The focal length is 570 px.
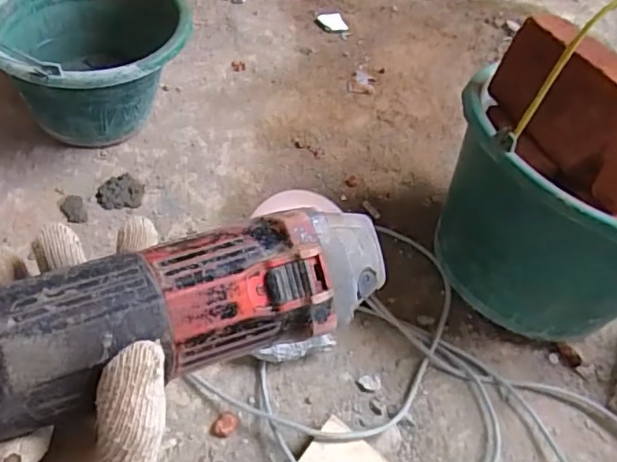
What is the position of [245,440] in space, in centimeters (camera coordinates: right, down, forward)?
(-6.6, 20.3, 58.4)

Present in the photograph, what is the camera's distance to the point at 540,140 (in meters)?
0.577

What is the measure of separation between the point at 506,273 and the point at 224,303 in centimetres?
45.4

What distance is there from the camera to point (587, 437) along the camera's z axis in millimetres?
661

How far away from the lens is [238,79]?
2.802 ft

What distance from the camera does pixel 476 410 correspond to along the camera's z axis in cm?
65.3

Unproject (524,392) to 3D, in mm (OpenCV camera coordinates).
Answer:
(224, 167, 674)

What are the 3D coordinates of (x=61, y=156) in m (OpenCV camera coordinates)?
(-0.320, -0.096, 0.691)

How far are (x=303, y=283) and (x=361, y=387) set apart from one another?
0.394 metres

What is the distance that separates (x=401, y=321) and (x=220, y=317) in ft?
1.531

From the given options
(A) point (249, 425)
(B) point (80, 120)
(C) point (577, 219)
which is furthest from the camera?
(B) point (80, 120)

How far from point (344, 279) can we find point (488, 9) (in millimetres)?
994

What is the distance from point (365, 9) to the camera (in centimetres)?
102.9

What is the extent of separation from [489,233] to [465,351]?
0.144 metres

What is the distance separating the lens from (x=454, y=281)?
28.42 inches

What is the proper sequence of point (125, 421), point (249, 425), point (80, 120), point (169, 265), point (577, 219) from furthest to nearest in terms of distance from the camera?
point (80, 120) > point (249, 425) > point (577, 219) > point (169, 265) > point (125, 421)

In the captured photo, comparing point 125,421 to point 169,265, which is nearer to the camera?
point 125,421

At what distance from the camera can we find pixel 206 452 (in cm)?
57.1

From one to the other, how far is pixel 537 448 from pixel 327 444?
222 millimetres

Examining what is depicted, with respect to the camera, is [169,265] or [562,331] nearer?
[169,265]

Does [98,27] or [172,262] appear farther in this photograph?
[98,27]

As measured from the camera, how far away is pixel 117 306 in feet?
0.770

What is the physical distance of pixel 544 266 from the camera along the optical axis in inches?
23.42
